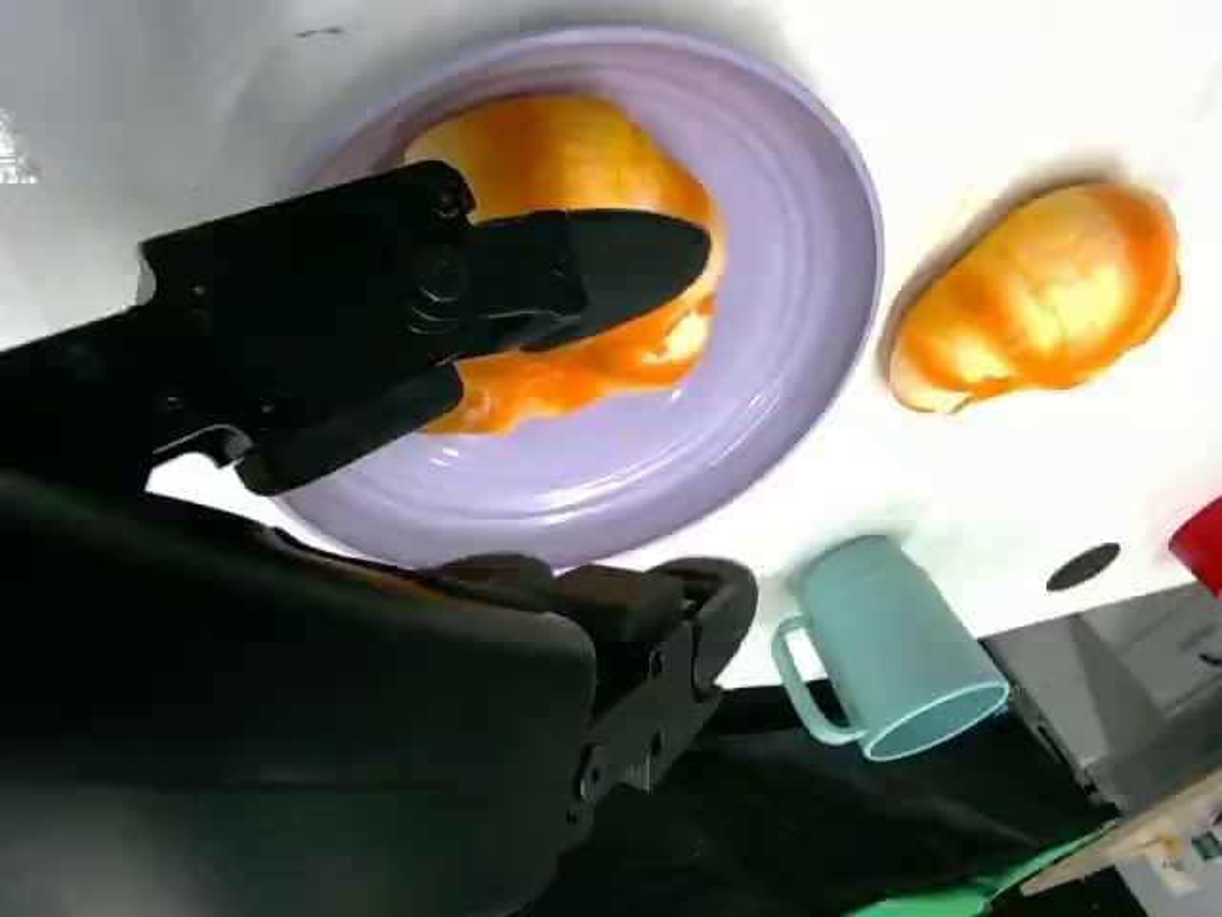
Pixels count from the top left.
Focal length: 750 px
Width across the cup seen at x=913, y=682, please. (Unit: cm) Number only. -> 9.3
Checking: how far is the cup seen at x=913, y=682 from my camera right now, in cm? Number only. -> 34.6
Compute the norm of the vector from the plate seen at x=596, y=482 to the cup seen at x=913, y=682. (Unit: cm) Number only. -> 18.5
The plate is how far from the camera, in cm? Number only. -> 28.5
